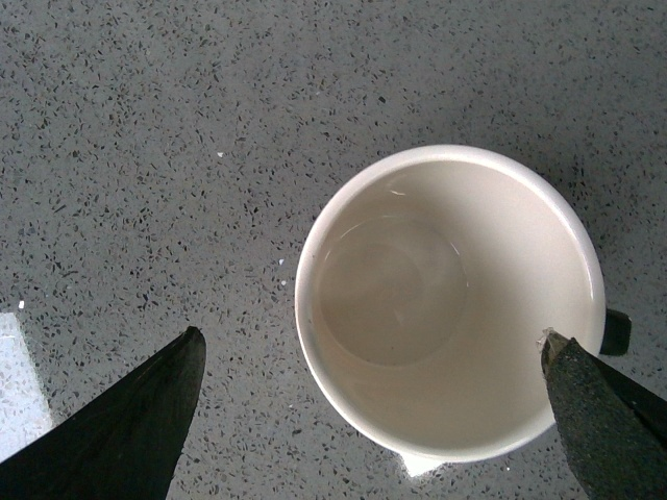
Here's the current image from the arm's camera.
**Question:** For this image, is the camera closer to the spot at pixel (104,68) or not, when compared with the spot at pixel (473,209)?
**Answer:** No.

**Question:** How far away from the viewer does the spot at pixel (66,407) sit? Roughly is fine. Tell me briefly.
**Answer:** Maybe 0.19 meters.

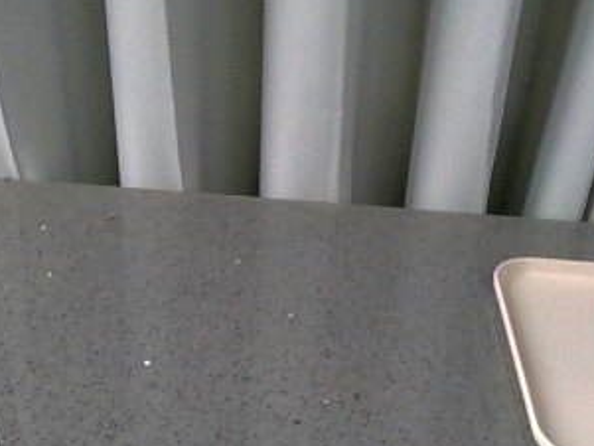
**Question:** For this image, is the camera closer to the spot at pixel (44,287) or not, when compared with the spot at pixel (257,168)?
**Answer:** Yes.

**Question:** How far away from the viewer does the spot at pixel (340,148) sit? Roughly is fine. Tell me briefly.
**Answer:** Maybe 0.68 meters.

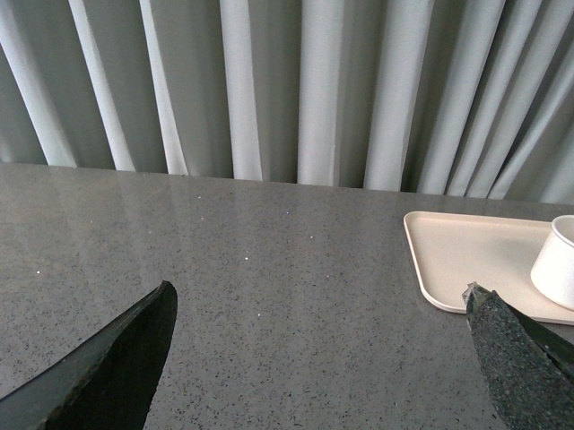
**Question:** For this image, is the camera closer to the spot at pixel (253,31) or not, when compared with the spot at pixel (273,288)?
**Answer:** No.

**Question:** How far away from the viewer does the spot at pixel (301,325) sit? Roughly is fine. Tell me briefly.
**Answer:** Maybe 0.40 meters.

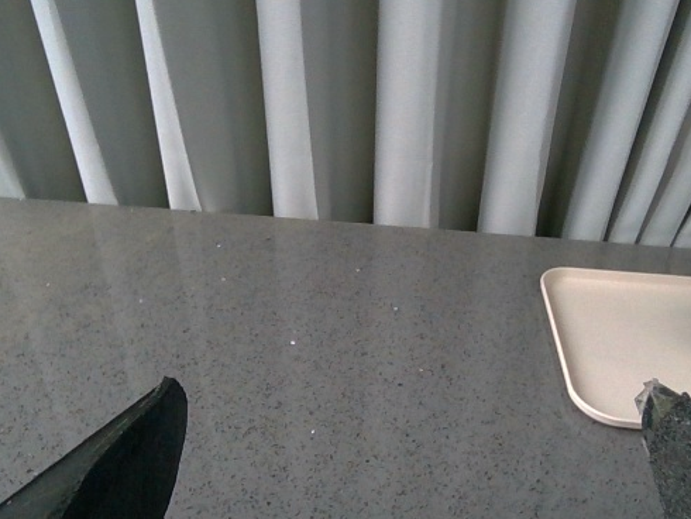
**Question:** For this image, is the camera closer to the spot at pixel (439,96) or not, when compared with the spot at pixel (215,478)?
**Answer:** No.

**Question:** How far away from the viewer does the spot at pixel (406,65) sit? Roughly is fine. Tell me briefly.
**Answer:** Maybe 0.59 meters.

